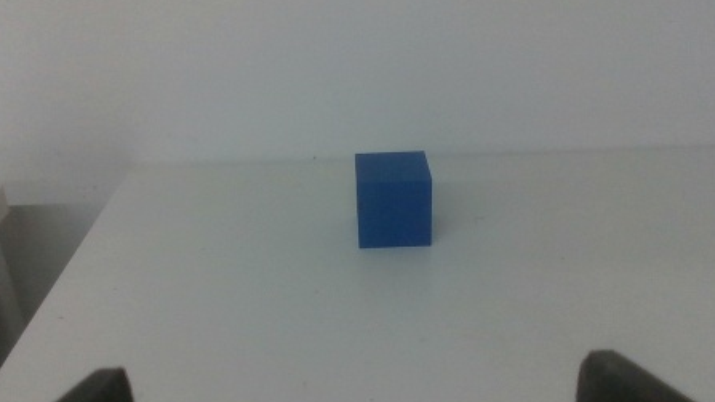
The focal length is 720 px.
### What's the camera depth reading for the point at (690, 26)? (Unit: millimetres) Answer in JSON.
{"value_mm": 585}

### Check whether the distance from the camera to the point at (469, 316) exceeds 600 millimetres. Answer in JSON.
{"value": false}

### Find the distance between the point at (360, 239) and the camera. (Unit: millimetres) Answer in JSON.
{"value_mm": 505}

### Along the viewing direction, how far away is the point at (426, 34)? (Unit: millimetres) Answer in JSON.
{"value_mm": 598}

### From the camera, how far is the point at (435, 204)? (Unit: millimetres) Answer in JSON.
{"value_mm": 566}

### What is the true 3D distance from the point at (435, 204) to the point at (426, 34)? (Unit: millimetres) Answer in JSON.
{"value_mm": 142}

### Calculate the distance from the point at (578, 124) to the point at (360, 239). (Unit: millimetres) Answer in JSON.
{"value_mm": 240}

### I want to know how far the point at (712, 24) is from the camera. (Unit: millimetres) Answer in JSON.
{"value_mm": 584}

